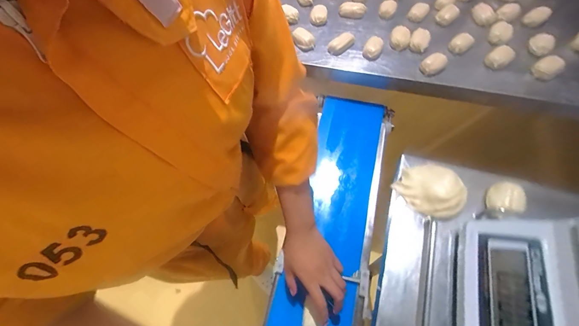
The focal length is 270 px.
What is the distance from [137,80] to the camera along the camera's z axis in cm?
17.1

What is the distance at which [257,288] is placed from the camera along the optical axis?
1.282m

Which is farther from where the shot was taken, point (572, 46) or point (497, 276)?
point (572, 46)

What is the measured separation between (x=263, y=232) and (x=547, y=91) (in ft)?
3.866

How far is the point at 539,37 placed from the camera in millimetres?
620

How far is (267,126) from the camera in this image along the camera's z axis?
0.379 meters

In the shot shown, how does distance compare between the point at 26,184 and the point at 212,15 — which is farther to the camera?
the point at 212,15

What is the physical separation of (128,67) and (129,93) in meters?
0.016

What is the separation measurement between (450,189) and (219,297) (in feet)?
3.975

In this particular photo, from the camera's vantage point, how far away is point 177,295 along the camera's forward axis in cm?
124.8

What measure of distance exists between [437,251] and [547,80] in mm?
558

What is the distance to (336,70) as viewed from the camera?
0.673 meters

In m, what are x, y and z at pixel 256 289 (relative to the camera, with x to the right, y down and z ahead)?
(-0.159, 0.604, 1.279)

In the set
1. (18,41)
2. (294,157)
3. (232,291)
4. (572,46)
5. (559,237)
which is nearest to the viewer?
(18,41)

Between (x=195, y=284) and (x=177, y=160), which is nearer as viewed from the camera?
(x=177, y=160)

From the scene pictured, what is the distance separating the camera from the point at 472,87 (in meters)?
0.625

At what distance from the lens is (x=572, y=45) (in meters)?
0.647

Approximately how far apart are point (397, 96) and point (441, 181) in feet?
1.170

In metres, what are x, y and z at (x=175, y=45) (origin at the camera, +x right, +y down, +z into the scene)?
(-0.077, -0.079, 0.181)

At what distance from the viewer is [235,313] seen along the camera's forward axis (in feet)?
4.023

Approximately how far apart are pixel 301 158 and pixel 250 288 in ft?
3.541

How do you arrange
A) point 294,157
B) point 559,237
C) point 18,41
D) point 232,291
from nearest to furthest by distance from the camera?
point 18,41 → point 559,237 → point 294,157 → point 232,291

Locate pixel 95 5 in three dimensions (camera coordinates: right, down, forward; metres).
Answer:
(-0.102, -0.083, 0.142)
